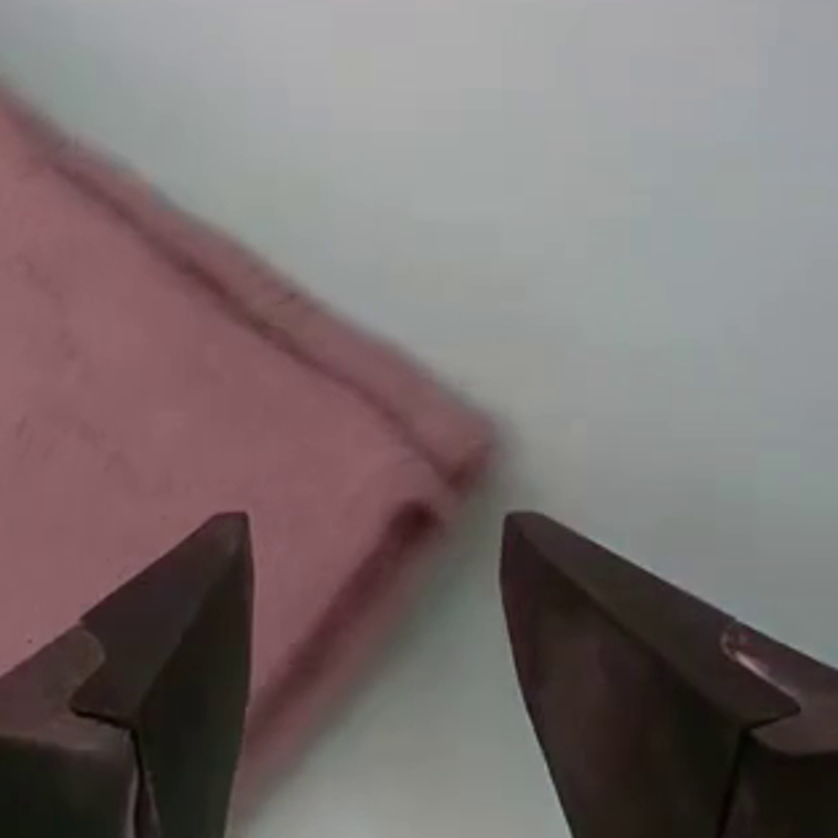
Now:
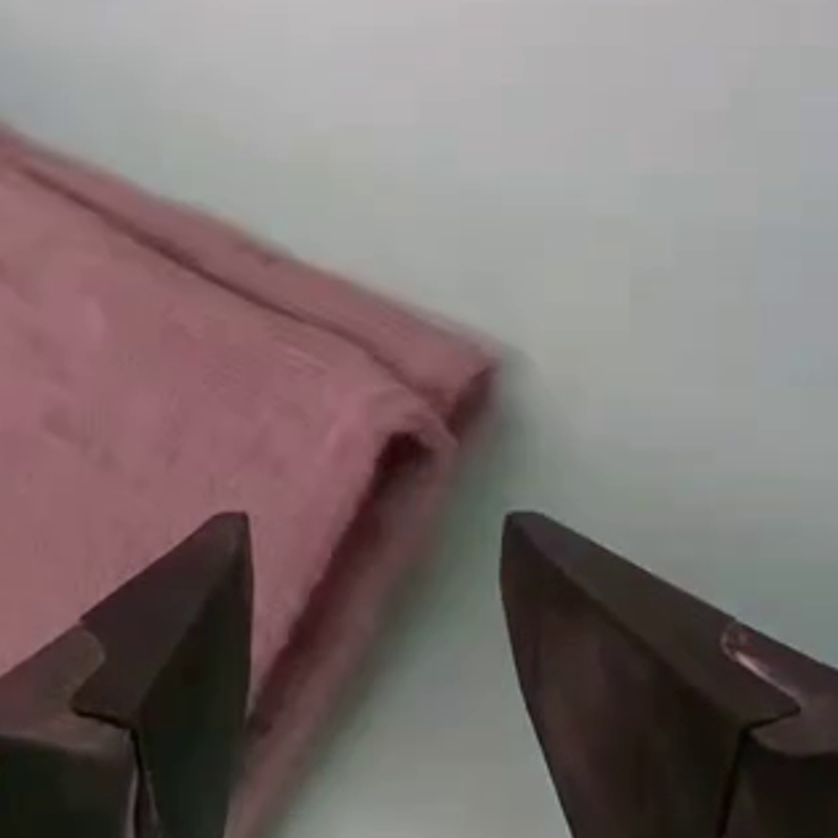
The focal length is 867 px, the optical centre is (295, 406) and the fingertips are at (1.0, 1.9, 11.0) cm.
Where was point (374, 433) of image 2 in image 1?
[381, 480]
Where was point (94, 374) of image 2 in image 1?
[111, 380]
